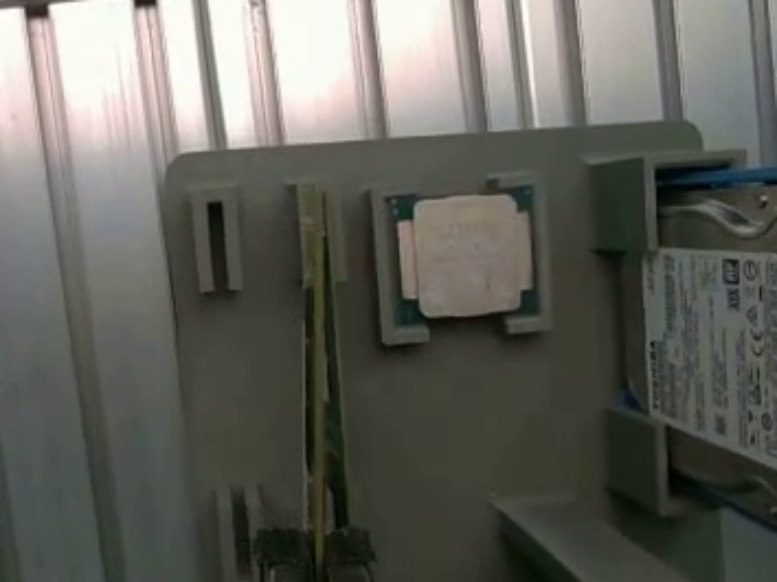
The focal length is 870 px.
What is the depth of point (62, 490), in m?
0.325
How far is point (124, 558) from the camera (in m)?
0.329
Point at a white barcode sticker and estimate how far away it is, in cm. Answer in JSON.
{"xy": [710, 299], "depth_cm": 26.5}
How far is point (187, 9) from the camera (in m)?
0.321
